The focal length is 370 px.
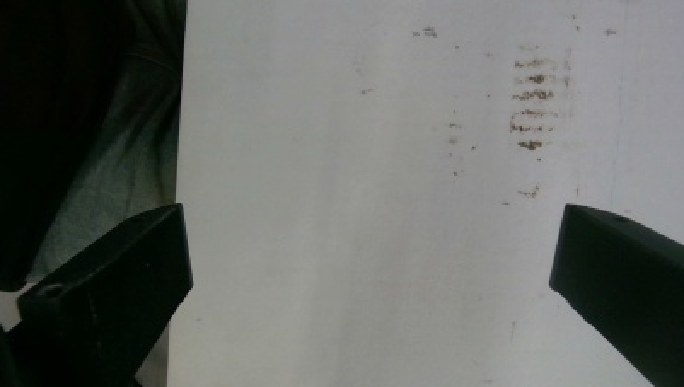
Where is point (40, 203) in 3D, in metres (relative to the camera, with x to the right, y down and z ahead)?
(-0.252, 0.009, 0.303)

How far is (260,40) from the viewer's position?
24.1 centimetres

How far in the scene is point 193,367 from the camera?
24.4 centimetres

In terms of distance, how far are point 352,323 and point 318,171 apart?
0.105m

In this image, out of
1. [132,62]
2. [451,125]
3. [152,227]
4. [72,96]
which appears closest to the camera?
[152,227]

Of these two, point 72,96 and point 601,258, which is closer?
point 601,258

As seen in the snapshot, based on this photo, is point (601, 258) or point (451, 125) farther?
point (451, 125)

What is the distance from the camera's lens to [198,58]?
238 mm

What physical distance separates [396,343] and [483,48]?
8.18 inches

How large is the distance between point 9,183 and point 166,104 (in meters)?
0.139

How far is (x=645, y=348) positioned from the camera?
0.239 feet

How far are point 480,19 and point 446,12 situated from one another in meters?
0.024

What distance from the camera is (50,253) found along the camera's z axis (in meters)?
0.327

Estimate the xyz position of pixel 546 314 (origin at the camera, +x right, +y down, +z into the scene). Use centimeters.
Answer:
(14.2, 8.4, 25.8)

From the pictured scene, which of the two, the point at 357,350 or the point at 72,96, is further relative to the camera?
the point at 72,96

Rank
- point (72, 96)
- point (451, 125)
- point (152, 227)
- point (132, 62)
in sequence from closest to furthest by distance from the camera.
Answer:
point (152, 227), point (451, 125), point (72, 96), point (132, 62)

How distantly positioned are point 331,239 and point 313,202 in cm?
2.8

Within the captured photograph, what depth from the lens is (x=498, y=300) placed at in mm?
256

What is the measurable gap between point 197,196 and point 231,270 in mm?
53

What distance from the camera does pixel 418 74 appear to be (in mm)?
248

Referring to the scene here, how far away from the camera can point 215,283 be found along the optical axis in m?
0.243

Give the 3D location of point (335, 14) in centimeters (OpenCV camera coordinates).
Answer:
(-0.5, -11.8, 24.4)

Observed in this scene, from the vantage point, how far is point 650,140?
258mm
